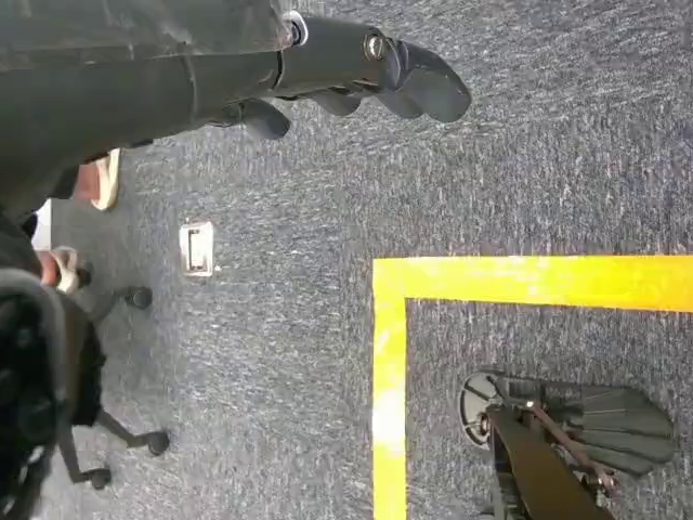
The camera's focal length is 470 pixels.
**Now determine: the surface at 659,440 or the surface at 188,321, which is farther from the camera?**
the surface at 188,321

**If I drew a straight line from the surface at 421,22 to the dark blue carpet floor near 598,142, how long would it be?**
22.0cm

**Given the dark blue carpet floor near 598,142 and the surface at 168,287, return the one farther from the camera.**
the surface at 168,287

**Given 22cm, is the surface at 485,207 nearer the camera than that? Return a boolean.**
false

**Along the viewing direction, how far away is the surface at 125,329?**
87.7cm

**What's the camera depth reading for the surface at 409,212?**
50.3cm

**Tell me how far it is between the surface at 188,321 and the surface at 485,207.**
51.3cm

